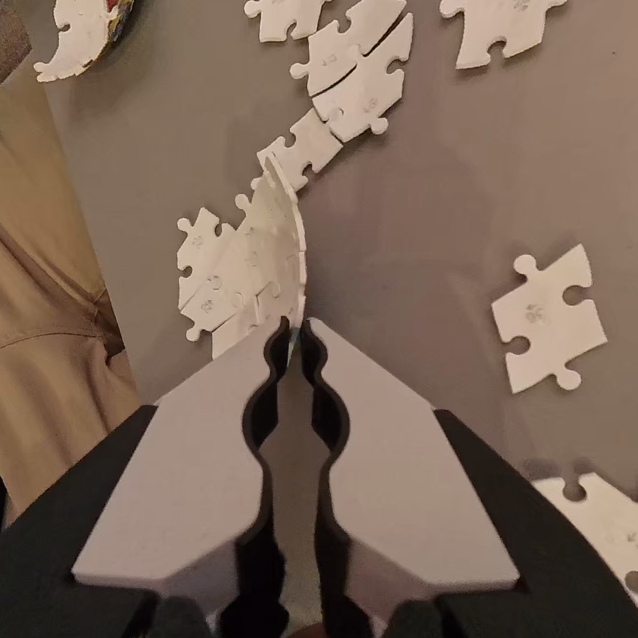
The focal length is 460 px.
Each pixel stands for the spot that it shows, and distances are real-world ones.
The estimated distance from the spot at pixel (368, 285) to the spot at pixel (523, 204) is fifty-two millimetres.
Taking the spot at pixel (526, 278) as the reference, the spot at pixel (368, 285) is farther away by twenty-three millimetres.
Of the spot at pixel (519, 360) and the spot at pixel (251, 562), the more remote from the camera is the spot at pixel (519, 360).
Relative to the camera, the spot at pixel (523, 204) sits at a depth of one hundred forty-four millimetres.
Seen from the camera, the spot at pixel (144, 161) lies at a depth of two hundred twenty-four millimetres.
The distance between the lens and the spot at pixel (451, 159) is one hundred fifty-six millimetres.
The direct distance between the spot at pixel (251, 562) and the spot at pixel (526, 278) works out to one hundred thirteen millimetres.
